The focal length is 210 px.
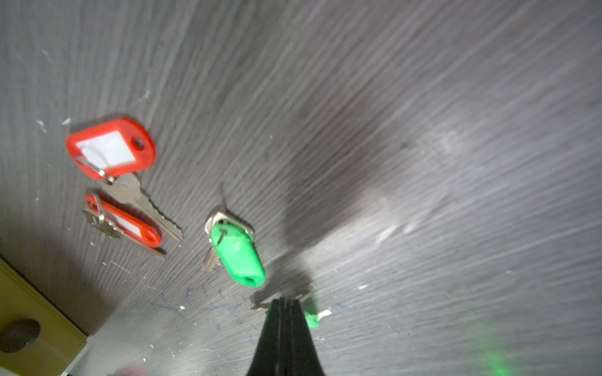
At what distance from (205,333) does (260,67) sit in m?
0.22

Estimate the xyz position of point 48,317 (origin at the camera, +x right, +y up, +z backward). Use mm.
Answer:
(-288, -142, -249)

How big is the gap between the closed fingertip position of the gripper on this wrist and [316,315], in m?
0.05

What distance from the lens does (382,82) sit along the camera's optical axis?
62mm

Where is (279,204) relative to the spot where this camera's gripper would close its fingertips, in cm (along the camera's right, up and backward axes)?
(-0.6, 4.4, 0.0)

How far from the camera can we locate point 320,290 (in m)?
0.12

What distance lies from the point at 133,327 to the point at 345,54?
1.045 ft

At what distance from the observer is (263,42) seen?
0.211 feet

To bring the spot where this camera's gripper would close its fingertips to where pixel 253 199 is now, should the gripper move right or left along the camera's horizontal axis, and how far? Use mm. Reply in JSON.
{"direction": "left", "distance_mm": 18}

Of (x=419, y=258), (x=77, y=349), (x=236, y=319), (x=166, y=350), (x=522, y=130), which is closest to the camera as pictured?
(x=522, y=130)

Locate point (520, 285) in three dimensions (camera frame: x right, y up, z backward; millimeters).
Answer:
(95, -37, -87)

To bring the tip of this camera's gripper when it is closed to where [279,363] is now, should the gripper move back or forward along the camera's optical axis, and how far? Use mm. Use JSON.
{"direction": "back", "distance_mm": 26}

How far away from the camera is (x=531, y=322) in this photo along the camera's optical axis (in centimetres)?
9.6

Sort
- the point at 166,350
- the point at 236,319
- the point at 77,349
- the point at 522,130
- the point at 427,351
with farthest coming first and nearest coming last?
the point at 77,349, the point at 166,350, the point at 236,319, the point at 427,351, the point at 522,130

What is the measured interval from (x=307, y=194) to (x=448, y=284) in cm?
7.6

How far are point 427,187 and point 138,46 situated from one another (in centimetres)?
11.2

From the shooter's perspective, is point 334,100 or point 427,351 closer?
point 334,100

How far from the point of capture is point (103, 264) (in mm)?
170

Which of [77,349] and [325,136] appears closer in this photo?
[325,136]

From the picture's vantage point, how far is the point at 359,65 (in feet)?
0.20

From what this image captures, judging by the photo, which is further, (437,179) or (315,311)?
(315,311)

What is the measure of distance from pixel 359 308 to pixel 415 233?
0.195 ft

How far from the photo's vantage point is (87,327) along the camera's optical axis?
0.924 ft

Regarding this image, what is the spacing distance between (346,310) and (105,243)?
0.561 feet

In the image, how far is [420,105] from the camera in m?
0.06

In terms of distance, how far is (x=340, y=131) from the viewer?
72 millimetres

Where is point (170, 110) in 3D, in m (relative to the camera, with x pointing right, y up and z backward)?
(-0.048, 0.029, -0.084)
